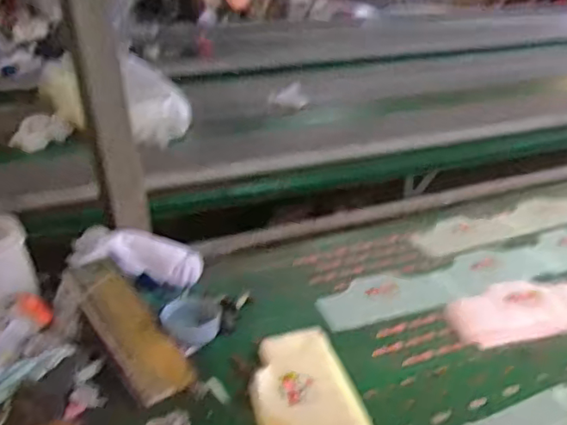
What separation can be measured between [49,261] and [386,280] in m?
0.849

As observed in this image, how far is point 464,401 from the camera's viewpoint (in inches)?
37.00

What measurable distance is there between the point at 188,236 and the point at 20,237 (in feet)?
2.574

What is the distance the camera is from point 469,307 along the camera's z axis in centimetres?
118.9

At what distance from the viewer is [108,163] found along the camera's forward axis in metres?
1.392

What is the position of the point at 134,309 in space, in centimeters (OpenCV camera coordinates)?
(-30.4, 20.6, 120.0)

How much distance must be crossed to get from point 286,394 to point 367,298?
0.429 metres

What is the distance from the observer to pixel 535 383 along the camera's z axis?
0.972 meters

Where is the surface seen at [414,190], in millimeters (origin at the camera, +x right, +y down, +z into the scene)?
(572, -85, 2475)

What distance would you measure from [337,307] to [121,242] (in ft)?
1.723

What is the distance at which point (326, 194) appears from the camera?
2.411 meters

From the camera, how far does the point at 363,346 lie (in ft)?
3.649

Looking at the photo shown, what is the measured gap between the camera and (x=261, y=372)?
1015 millimetres

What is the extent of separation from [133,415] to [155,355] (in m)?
0.155

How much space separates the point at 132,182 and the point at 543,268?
1.038 m

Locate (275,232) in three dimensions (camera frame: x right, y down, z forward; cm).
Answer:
(-1.8, 6.6, 165.1)

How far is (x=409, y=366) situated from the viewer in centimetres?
105.3

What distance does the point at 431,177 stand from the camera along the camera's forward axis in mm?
2501
